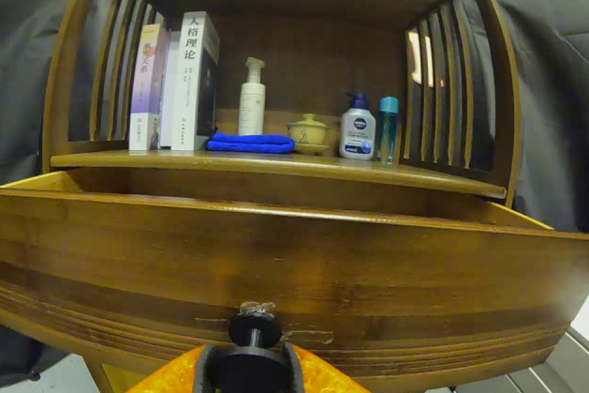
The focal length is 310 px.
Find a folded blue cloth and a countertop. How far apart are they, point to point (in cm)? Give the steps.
Folded blue cloth: at (249, 143), depth: about 45.7 cm
Countertop: at (446, 176), depth: about 30.0 cm
Difference across the image: about 24.3 cm
Depth difference = 45.7 - 30.0 = 15.7 cm
Distance = sqrt(difference across the image^2 + depth difference^2) = sqrt(24.3^2 + 15.7^2) = 28.9 cm
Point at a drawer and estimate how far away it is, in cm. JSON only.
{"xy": [268, 264], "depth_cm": 14.6}
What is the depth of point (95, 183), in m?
0.354
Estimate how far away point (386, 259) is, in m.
0.143
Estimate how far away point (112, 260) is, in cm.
15.2
